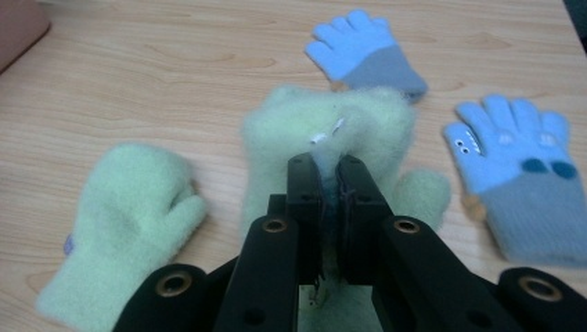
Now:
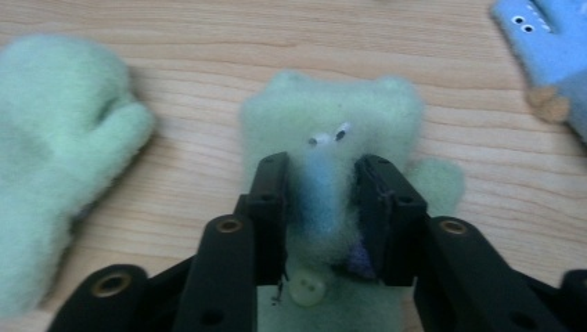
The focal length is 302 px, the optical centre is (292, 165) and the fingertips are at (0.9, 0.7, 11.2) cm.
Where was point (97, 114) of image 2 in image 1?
[170, 202]
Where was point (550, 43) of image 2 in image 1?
[478, 163]
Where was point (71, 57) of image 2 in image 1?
[157, 163]
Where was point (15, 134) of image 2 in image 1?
[120, 216]
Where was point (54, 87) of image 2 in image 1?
[145, 184]
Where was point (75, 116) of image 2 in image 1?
[157, 204]
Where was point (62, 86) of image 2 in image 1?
[150, 183]
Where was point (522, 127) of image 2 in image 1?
[457, 223]
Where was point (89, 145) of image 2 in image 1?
[165, 225]
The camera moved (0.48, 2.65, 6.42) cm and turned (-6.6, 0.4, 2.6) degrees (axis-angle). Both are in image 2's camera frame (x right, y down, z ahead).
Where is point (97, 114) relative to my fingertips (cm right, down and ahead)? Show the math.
Same point in image 1: (170, 202)
Lens distortion: small
Corrected for the turn = (170, 202) rotated by (6.6, -0.4, -2.6) degrees = (170, 173)
Parallax in x = 170 - 97 = 73 px
Pixels from centre = 170 - 292 = -122 px
Depth = (focal length · move right - pixels from centre · move ahead) / parallax = (302 · 0.48 - (-122) · 6.42) / 73 = (144.96 - (-783.24)) / 73 = 928.2 / 73 = 12.7 cm
Right of the camera = (x - centre x) · depth / focal length = (97 - 292) · 12.7 / 302 = -8.2 cm
Down from the camera = (y - centre y) · depth / focal length = (114 - 165) · 12.7 / 302 = -2.1 cm
From the fingertips = (right, down, depth) - fingertips = (-8.2, -2.1, 12.7) - (0.9, 0.7, 11.2) = (-9.1, -2.8, 1.5) cm
If I closed now, would that point be between the fingertips? no
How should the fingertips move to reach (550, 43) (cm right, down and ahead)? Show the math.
Same point in image 1: (478, 163)
Lens distortion: small
Corrected for the turn = (478, 163) rotated by (6.6, -0.4, -2.6) degrees = (476, 120)
Parallax in y = 120 - 43 = 77 px
Pixels from centre = 120 - 165 = -45 px
Depth = (focal length · move down - pixels from centre · move ahead) / parallax = (302 · 2.65 - (-45) · 6.42) / 77 = (800.3 - (-288.9)) / 77 = 1089.2 / 77 = 14.1 cm
Right of the camera = (x - centre x) · depth / focal length = (550 - 292) · 14.1 / 302 = 12.0 cm
Down from the camera = (y - centre y) · depth / focal length = (43 - 165) · 14.1 / 302 = -5.7 cm
From the fingertips = (right, down, depth) - fingertips = (12.0, -5.7, 14.1) - (0.9, 0.7, 11.2) = (11.1, -6.4, 2.9) cm
If I closed now, would that point be between the fingertips? no
